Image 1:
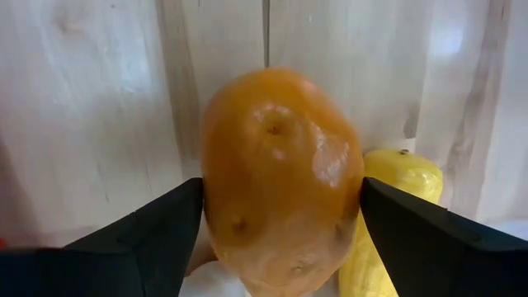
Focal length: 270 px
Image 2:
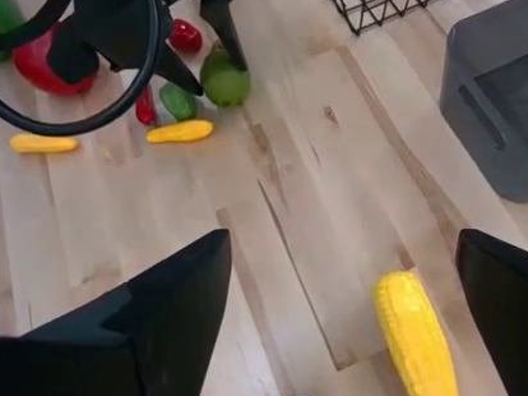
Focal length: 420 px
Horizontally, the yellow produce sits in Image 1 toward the right.
